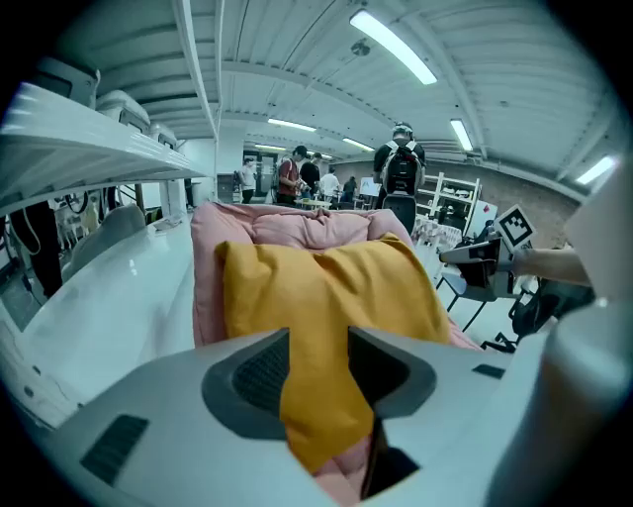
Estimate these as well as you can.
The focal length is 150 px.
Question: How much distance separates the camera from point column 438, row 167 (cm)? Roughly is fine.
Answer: About 317 centimetres

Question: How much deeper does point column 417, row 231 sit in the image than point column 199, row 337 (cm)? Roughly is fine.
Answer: About 149 centimetres

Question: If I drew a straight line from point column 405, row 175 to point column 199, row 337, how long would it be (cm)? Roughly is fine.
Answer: About 157 centimetres

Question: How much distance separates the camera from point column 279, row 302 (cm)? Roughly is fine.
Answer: About 18 centimetres

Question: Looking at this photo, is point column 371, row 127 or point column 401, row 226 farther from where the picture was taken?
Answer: Point column 371, row 127

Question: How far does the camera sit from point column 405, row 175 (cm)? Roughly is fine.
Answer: About 111 centimetres

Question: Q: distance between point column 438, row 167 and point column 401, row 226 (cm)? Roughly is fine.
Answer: About 476 centimetres

